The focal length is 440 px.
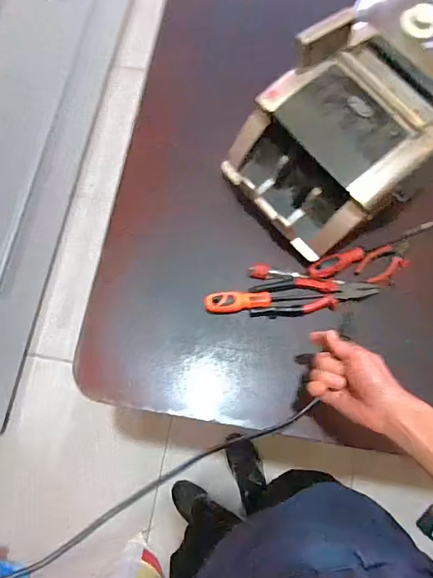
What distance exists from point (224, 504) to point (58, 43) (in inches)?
55.60

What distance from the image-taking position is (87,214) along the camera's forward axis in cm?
153.8

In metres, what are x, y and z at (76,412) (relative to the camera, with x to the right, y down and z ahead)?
(-0.458, 0.406, 1.428)

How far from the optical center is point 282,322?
0.730m

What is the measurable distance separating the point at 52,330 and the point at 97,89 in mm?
878

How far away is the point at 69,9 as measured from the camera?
48.35 inches

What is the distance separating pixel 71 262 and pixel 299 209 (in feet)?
3.225

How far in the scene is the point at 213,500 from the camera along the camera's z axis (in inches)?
51.07

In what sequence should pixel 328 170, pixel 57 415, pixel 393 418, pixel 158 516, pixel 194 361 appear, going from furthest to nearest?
pixel 57 415, pixel 158 516, pixel 194 361, pixel 328 170, pixel 393 418

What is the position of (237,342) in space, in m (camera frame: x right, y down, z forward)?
(0.035, 0.088, 0.724)

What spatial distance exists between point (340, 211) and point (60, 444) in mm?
1200

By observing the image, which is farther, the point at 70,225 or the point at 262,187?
the point at 70,225

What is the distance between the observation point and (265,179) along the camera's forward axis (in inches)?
29.15

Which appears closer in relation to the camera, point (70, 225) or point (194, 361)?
point (194, 361)

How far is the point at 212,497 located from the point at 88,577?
0.491m

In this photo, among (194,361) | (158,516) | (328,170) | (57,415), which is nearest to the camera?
(328,170)

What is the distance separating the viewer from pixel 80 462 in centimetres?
142.1

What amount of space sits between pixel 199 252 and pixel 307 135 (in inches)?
9.84

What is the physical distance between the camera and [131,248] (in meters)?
0.733

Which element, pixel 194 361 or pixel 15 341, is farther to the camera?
pixel 15 341

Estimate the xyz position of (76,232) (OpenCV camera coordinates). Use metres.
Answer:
(-0.478, -0.191, 1.502)

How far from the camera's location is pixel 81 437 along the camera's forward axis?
1.426 m

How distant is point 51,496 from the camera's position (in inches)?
54.98
